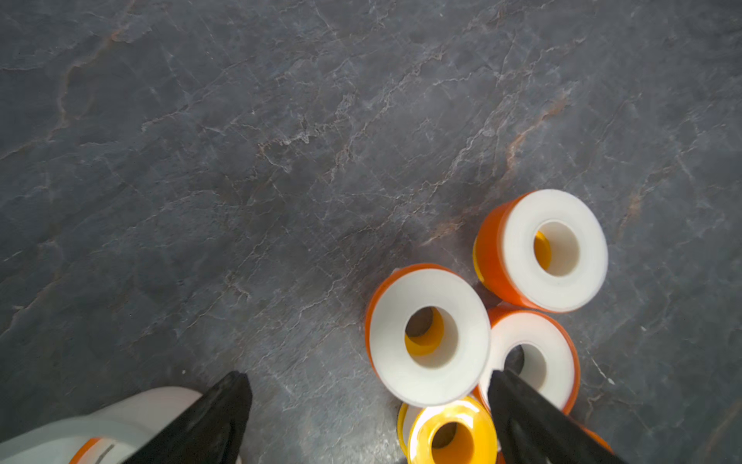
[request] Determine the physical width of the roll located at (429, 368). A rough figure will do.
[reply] Approximately 7 cm
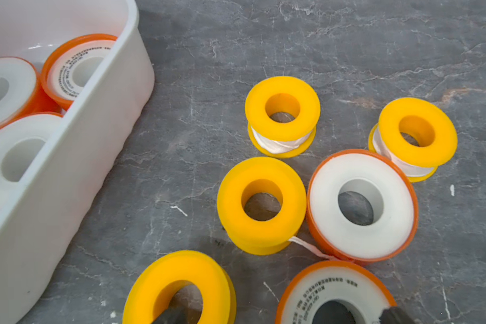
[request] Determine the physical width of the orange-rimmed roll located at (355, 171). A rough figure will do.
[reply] Approximately 7 cm
